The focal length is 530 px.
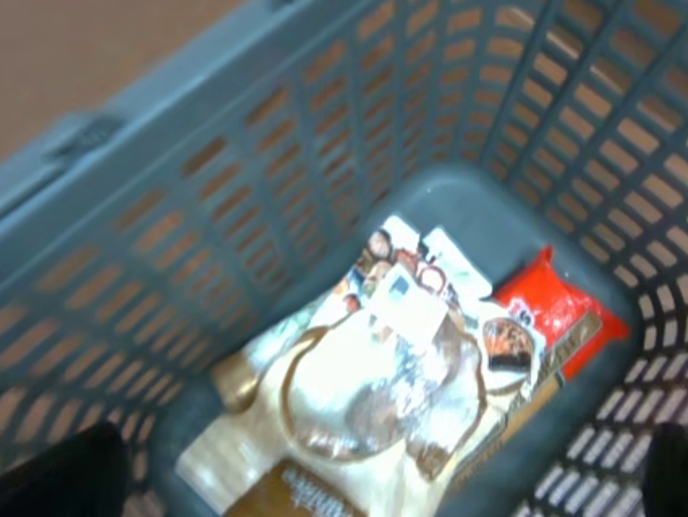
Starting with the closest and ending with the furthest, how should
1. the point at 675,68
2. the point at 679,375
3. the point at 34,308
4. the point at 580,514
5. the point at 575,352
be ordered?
the point at 34,308, the point at 675,68, the point at 580,514, the point at 679,375, the point at 575,352

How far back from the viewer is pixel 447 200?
44.8 cm

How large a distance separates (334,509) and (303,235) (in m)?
0.180

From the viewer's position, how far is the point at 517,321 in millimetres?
380

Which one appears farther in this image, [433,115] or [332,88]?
[433,115]

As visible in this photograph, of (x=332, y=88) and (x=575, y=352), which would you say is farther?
(x=575, y=352)

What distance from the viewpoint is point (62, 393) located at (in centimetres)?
27.5

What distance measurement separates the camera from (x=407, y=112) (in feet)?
1.142

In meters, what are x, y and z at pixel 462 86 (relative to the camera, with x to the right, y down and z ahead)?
(0.082, -0.119, 0.361)

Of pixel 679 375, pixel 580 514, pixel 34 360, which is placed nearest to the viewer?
pixel 34 360

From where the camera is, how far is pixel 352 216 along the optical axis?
0.403m

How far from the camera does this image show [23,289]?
0.680 feet

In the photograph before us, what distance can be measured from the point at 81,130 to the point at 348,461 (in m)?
0.258

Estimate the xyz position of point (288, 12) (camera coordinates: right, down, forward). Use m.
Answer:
(-0.022, -0.098, 0.212)

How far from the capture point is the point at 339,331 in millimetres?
376

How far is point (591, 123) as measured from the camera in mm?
326

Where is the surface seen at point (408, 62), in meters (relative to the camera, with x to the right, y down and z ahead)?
(0.038, -0.113, 0.303)

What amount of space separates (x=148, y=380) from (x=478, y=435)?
0.222m

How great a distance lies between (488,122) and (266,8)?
0.228 meters

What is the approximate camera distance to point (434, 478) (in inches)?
13.68

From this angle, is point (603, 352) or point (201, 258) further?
point (603, 352)

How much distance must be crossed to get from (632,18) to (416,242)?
19.8 cm

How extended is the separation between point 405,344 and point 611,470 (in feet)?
0.500
